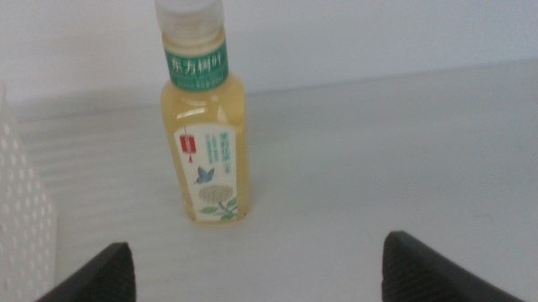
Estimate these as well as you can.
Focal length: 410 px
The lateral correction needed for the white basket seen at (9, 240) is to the left.
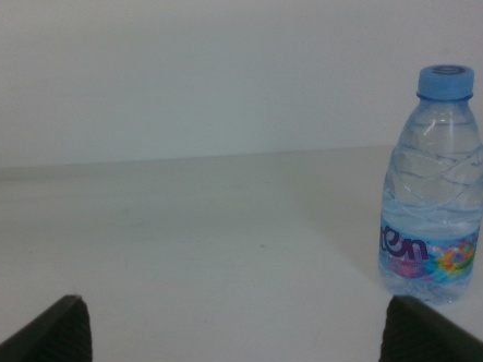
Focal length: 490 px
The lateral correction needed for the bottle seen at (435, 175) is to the right.
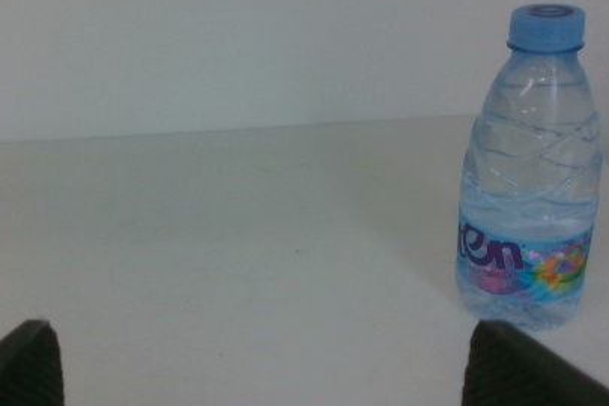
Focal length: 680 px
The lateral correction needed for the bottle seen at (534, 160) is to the right.
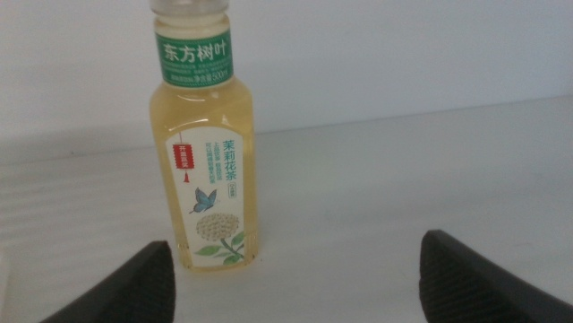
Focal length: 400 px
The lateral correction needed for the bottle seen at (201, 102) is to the left.
